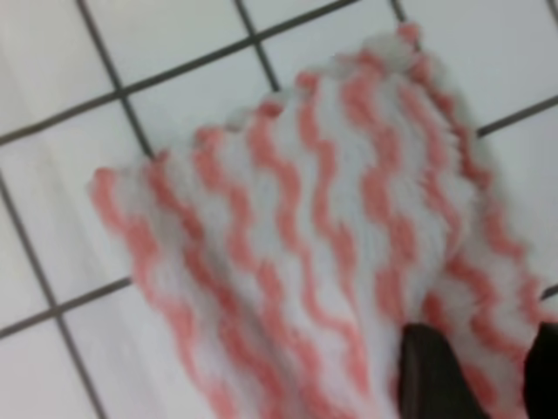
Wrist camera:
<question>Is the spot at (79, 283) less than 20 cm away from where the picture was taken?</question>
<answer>yes</answer>
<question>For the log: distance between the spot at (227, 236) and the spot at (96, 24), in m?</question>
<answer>0.065 m</answer>
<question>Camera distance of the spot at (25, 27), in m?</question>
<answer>0.139 m</answer>
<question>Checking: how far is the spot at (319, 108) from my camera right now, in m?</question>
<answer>0.138 m</answer>
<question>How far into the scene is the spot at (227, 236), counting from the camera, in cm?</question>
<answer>13.8 cm</answer>
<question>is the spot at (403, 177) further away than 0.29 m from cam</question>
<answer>no</answer>
